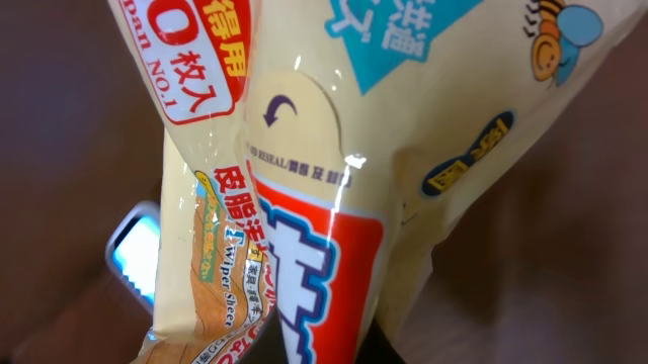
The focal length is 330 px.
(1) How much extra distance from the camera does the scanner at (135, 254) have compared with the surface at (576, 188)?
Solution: about 0.097 m
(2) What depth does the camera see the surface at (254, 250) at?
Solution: about 0.119 m
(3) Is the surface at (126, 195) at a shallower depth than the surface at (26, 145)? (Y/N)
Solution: N
